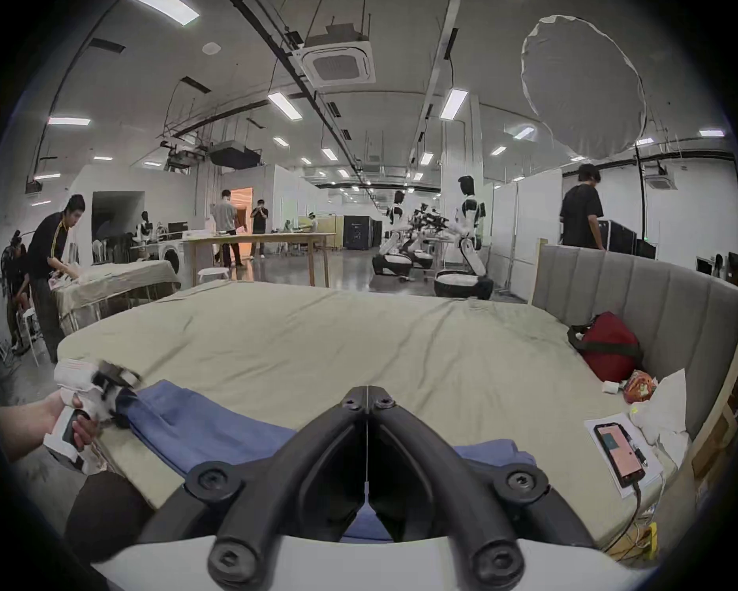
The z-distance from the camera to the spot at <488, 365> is 0.52 m.
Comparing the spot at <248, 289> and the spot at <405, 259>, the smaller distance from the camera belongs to the spot at <248, 289>.
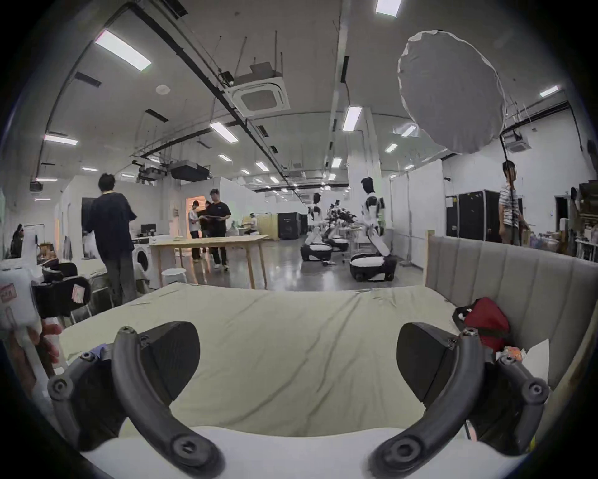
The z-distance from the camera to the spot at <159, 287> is 2.23 m.
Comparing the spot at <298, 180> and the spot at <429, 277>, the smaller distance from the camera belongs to the spot at <429, 277>.
